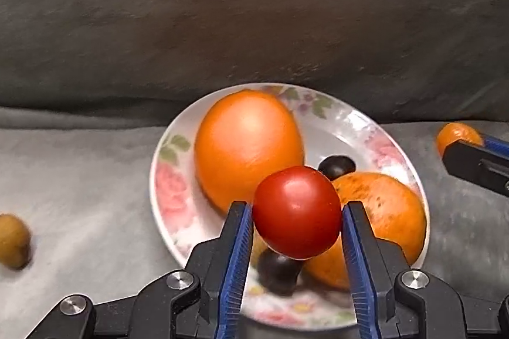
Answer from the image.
The true width of the red tomato is 3 centimeters.
Comparing how far the brown round fruit at column 9, row 236 and the flowered plate are from the camera, the nearer is the brown round fruit.
The direct distance between the red tomato at column 296, row 204 and the brown round fruit at column 9, row 236 works out to 16 centimeters.
